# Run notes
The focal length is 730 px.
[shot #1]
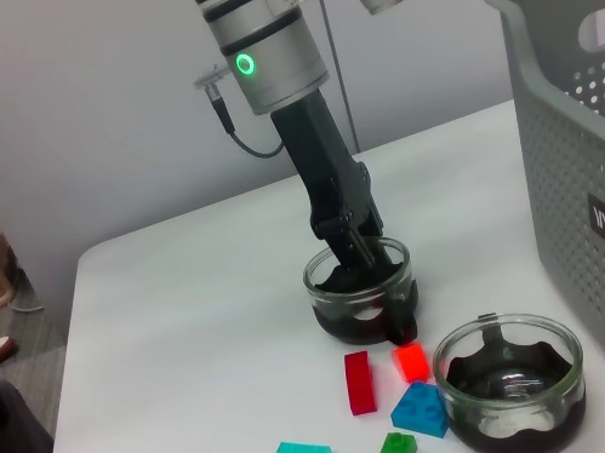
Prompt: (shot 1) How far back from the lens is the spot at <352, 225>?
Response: around 48.4 centimetres

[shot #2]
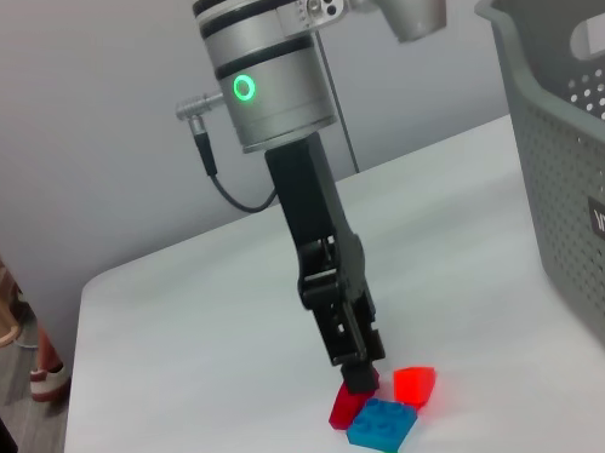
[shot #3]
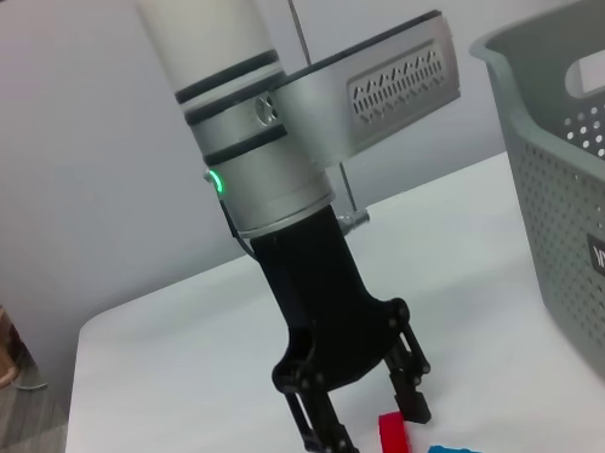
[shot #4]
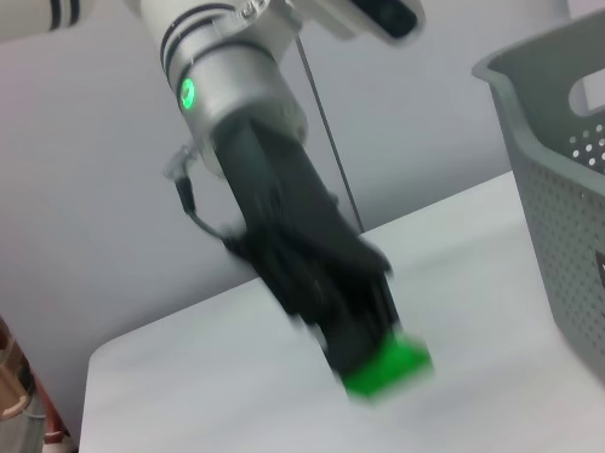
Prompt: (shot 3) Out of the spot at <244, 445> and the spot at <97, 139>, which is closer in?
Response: the spot at <244, 445>

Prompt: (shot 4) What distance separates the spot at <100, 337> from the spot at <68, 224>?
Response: around 12.6 centimetres

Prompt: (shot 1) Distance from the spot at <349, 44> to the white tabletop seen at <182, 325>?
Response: around 37.0 centimetres

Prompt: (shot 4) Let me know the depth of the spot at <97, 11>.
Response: around 70.2 centimetres

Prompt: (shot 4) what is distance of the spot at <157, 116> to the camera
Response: around 74.3 centimetres

